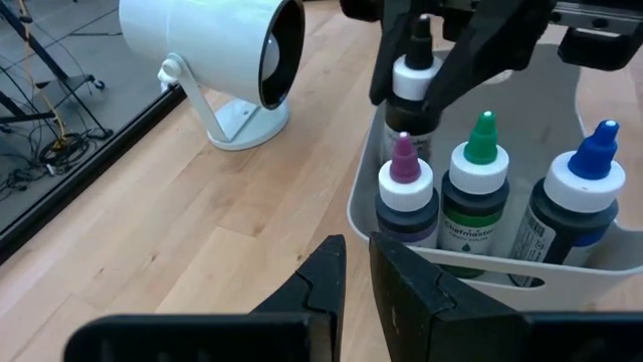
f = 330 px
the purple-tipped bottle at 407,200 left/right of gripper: right
